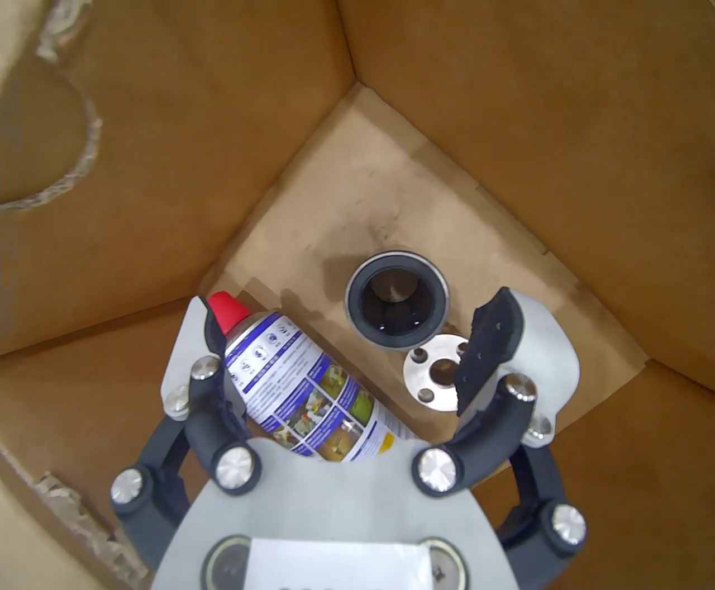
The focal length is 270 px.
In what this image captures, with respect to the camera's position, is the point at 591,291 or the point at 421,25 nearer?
the point at 421,25

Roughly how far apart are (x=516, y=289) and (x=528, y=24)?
156mm

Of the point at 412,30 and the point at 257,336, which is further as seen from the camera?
the point at 257,336

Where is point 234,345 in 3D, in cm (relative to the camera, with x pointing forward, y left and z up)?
(15.9, 6.7, -3.4)

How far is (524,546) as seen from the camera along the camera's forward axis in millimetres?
58

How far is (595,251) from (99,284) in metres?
0.255

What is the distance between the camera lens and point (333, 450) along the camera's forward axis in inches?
6.16

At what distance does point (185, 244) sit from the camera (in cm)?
16.9

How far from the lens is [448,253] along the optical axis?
0.608 ft

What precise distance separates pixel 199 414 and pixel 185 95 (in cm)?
11.2

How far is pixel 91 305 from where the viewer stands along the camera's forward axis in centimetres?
13.8

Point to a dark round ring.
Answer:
(396, 304)

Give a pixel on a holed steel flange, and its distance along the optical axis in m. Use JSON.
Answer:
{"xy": [433, 380], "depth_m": 0.181}

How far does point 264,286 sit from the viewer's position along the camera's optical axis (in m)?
0.215

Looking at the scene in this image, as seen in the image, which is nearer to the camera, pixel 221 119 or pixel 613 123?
pixel 613 123

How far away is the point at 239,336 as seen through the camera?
161 mm

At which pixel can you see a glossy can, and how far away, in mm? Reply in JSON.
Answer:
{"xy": [301, 386], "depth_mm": 160}

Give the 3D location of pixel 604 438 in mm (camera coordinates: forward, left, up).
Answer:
(163, -174, -101)

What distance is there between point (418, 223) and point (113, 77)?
16.5 centimetres

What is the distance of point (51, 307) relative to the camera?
0.116m
